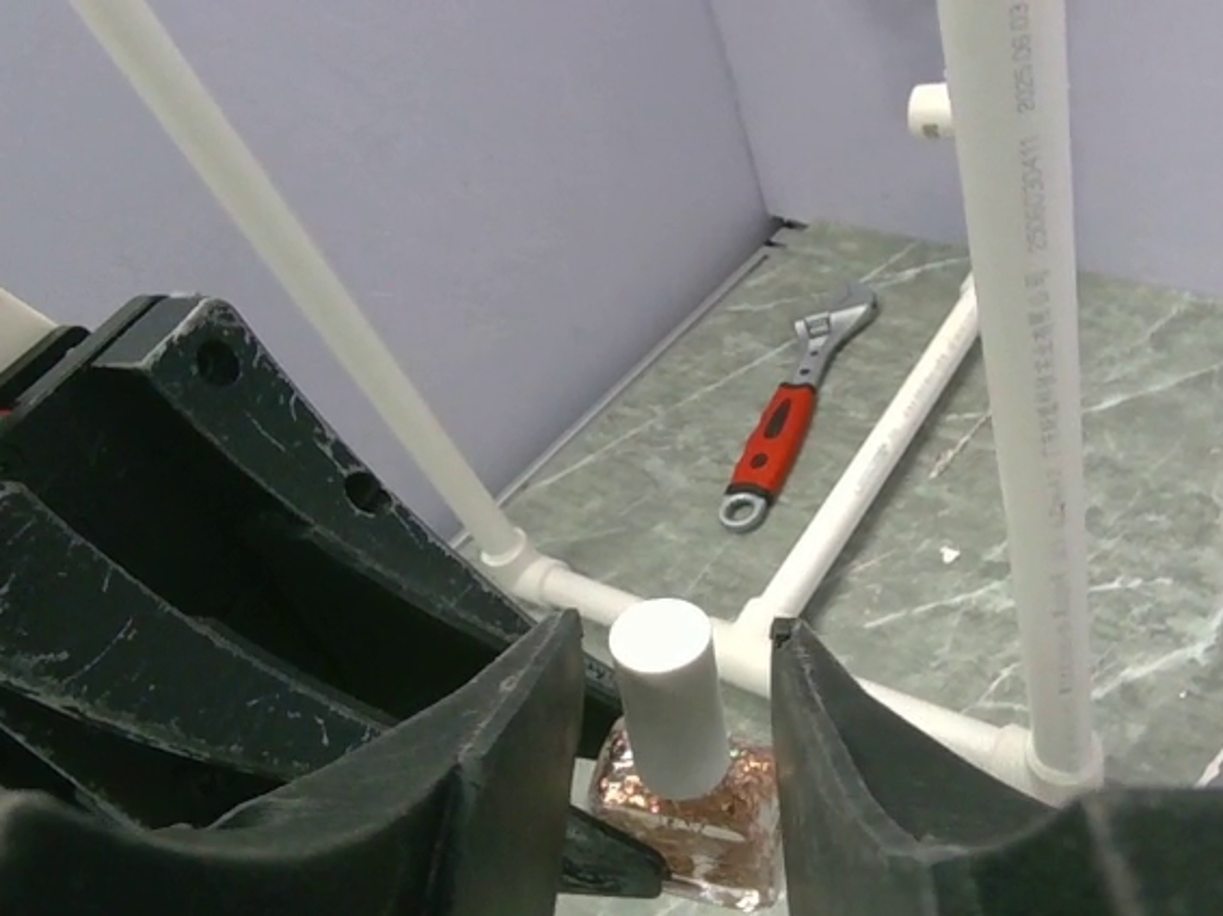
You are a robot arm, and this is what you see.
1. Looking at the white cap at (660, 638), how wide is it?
0.6 inches.
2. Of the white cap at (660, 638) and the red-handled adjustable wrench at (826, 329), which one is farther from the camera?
The red-handled adjustable wrench.
